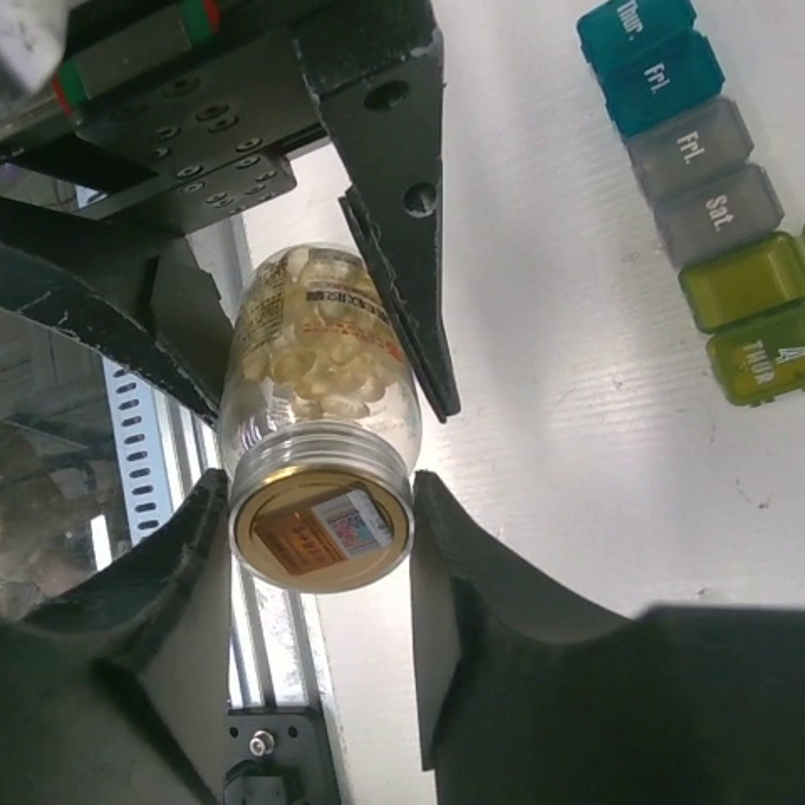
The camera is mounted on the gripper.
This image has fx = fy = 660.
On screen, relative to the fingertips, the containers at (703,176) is higher.
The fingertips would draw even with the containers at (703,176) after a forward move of 146 mm.
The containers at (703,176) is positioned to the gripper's right.
